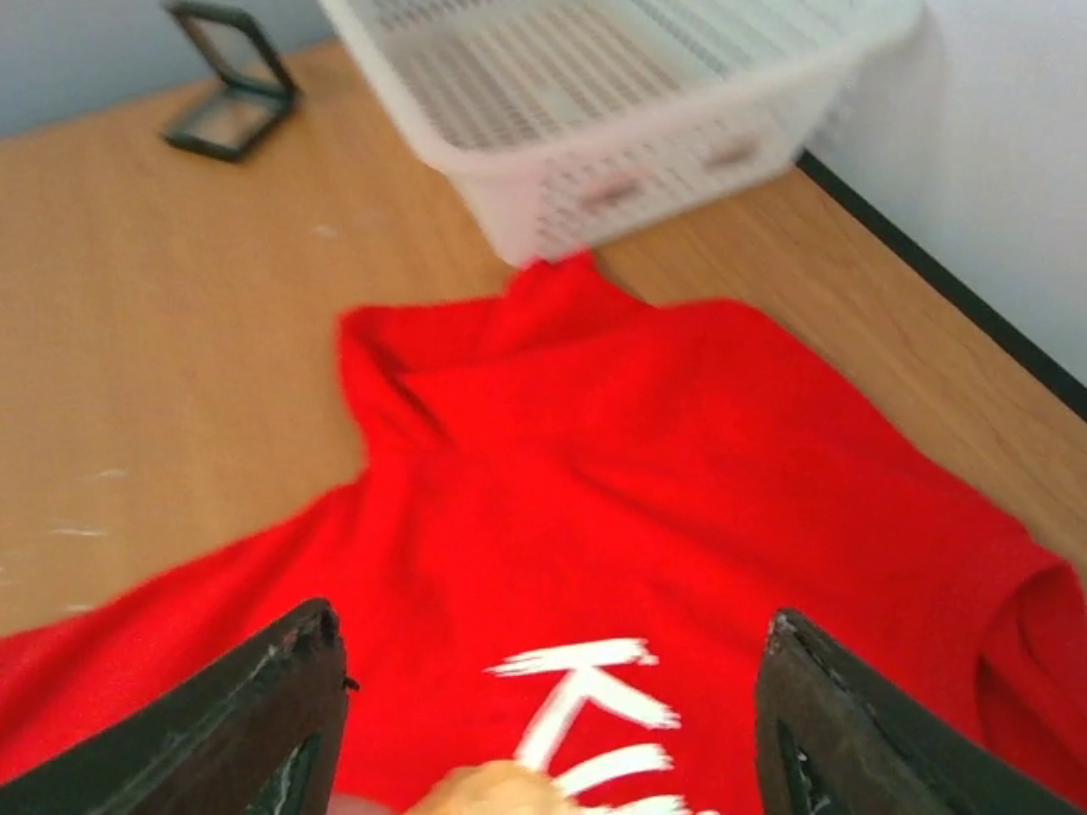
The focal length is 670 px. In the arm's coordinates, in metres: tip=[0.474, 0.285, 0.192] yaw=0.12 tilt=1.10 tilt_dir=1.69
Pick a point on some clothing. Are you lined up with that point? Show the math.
Clothing: at (608, 479)
Going straight down, the gripper lands at: (565, 774)
Gap right in the picture ≈ 0.021 m
Gap up in the picture ≈ 0.115 m
Picture right, in the arm's axes = (cos(yaw), sin(yaw)) = (cos(0.12), sin(0.12)) = (0.993, 0.120)
Picture up, in the arm's axes = (-sin(yaw), cos(yaw)) = (-0.120, 0.993)
Move = gap right * picture right + gap up * picture up = 0.021 * (0.993, 0.120) + 0.115 * (-0.120, 0.993) = (0.007, 0.117) m
Goal = tip + move = (0.474, 0.285) + (0.007, 0.117) = (0.481, 0.402) m
Length of the move = sqrt(0.007^2 + 0.117^2) = 0.117 m
Lined up (within 0.02 m)? 0.117 >= 0.02, so no
